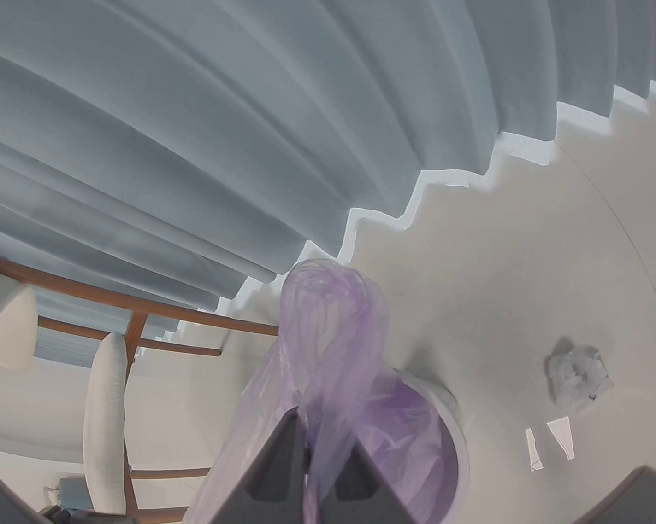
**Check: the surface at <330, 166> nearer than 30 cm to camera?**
no

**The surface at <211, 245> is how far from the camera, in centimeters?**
53.3 cm

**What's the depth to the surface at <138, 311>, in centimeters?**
36.0 cm

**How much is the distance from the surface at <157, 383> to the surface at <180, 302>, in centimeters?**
77.3 cm

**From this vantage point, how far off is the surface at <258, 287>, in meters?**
0.796 m

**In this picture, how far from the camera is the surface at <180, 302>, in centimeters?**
74.9 cm

